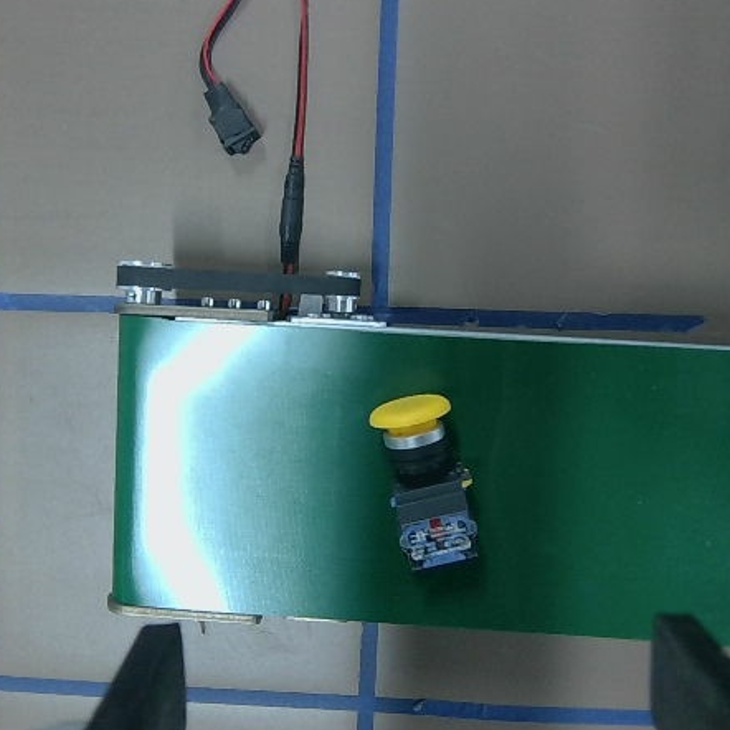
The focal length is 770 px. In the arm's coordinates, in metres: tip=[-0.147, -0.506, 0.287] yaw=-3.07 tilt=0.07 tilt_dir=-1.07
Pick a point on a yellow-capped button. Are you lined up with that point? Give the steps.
Yellow-capped button: pixel (415, 415)
Spot straight below the gripper: (394, 459)
Gap right in the picture: about 0.011 m
Gap up in the picture: about 0.021 m
Picture right, in the arm's axes = (cos(yaw), sin(yaw)) = (cos(-3.07), sin(-3.07)) = (-0.997, -0.072)
Picture up, in the arm's axes = (-sin(yaw), cos(yaw)) = (0.072, -0.997)
Move = gap right * picture right + gap up * picture up = 0.011 * (-0.997, -0.072) + 0.021 * (0.072, -0.997) = (-0.009, -0.022) m
New position = tip + move = (-0.147, -0.506) + (-0.009, -0.022) = (-0.156, -0.528) m
Distance to move = sqrt((-0.009)^2 + (-0.022)^2) = 0.024 m
Lined up (within 0.02 m)? 0.024 >= 0.02, so no
